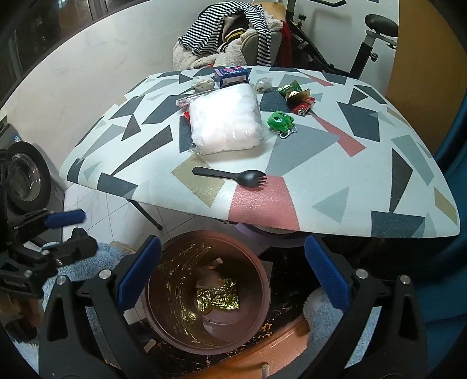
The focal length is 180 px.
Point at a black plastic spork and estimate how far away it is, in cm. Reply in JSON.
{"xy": [231, 176], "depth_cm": 23.9}
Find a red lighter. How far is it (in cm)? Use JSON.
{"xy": [305, 106], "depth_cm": 31.7}
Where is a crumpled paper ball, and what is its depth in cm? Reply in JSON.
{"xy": [203, 84], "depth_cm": 40.1}
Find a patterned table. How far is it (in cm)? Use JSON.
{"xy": [336, 187], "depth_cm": 21.0}
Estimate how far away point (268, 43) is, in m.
0.642
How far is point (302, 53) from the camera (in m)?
0.879
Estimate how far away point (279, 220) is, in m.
0.202
